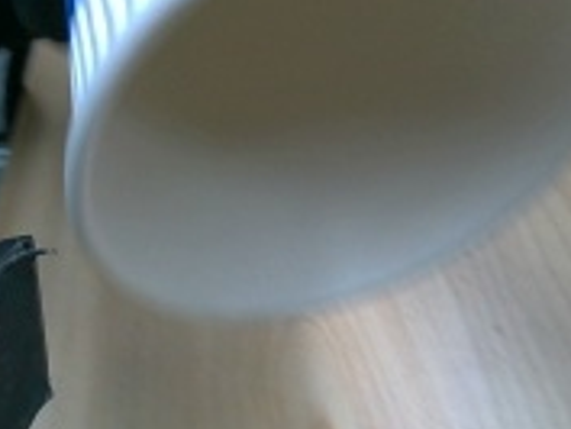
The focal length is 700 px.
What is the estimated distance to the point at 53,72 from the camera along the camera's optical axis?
15.35 inches

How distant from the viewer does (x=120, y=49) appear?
2.66 inches

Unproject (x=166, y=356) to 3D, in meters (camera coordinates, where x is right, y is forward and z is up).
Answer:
(-0.041, 0.244, -0.049)

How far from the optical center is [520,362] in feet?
0.741

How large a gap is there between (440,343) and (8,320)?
0.592 ft

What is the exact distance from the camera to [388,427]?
0.706 ft

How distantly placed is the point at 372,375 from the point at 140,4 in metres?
0.184

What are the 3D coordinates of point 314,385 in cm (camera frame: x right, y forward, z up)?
(1.0, 22.9, -5.6)

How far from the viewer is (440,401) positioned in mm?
219

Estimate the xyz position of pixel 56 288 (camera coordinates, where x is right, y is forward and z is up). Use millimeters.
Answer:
(-89, 273, -29)

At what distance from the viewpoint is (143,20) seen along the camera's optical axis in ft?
0.215

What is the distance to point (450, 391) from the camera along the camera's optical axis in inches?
8.71

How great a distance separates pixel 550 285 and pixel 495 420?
0.059 meters

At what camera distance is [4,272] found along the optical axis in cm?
7.7

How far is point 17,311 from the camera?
8.0 cm
